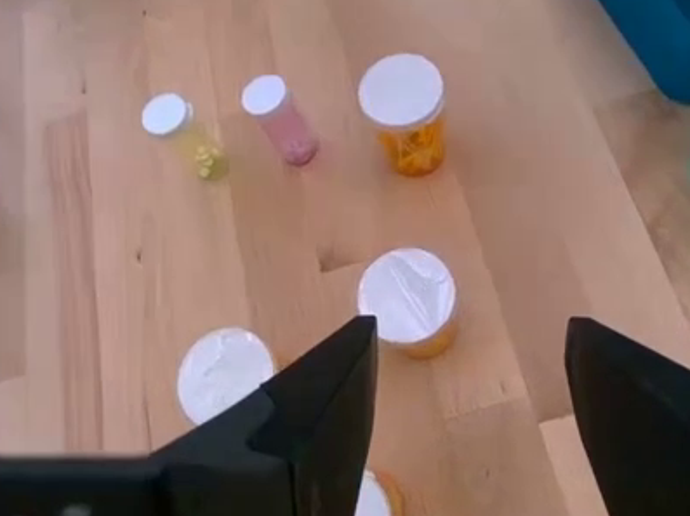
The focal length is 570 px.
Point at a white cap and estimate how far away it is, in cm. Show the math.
Location: (400, 92)
Opposite edges: (358, 90), (442, 90)
Span in pixels = 442 - 358 = 84 px
Physical span ≈ 4.4 cm
Distance from the camera = focal length × physical span / span in pixels = 570 × 4.4 / 84 = 29.9 cm
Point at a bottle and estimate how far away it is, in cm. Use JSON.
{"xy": [169, 120], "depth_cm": 31.4}
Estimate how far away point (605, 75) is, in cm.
36.5
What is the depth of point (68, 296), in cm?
35.2
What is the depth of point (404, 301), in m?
0.258
